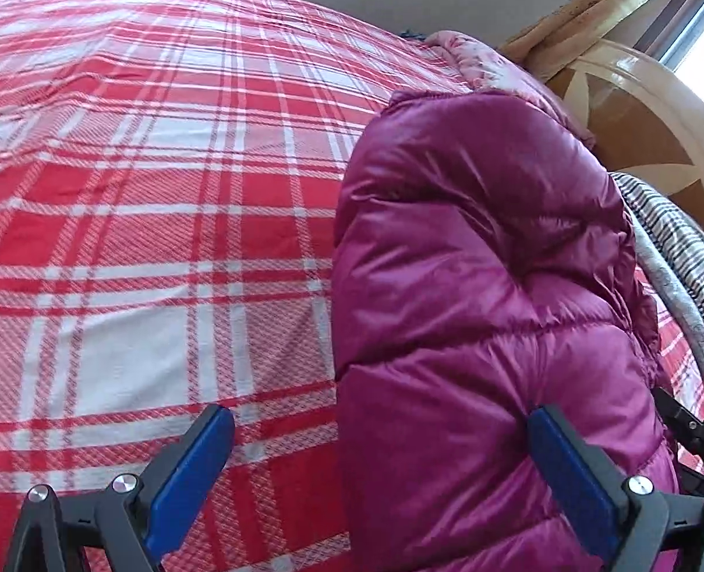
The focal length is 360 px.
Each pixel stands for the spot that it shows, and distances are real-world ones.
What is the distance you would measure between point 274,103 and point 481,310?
25.8cm

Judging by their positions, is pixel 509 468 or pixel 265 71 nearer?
pixel 509 468

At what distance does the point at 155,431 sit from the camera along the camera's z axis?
0.102 meters

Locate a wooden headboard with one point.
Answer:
[684,147]

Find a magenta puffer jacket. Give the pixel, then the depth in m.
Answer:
(480, 311), 0.113 m

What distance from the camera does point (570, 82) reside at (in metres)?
1.066

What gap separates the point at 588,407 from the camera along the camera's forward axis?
0.101m

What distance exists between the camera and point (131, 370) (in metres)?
0.111

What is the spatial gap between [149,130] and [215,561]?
0.235 m

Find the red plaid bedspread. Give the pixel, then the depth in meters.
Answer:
(113, 195), 0.151 meters

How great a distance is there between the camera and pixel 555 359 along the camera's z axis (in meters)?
0.109

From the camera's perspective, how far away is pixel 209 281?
0.491ft

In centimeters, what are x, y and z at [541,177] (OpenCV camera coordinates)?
(8.1, -4.8, 13.5)

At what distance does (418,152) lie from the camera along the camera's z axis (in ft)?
0.447

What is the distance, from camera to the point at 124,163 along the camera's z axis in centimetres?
16.7

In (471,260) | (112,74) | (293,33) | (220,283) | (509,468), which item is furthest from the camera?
(293,33)

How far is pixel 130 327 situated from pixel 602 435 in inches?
7.09

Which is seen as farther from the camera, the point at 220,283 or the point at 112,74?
the point at 112,74

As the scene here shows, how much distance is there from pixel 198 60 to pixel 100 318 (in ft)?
0.971

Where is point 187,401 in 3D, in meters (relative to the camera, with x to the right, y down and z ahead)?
(-0.060, 0.040, 0.114)
